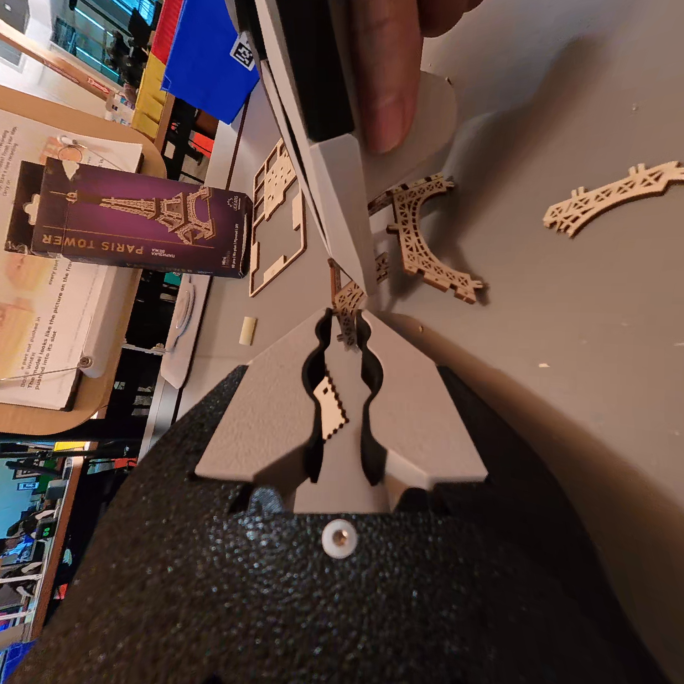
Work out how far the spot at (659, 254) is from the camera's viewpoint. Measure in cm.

It's roughly 8.0 cm from the lens.

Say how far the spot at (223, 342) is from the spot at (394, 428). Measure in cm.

It comes to 28.1 cm.

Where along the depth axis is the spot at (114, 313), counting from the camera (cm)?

Looks like 29.6 cm.

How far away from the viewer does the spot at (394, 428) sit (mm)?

75 mm, roughly.

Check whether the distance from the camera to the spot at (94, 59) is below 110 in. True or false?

false

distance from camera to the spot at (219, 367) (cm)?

Roughly 30.5 cm from the viewpoint.

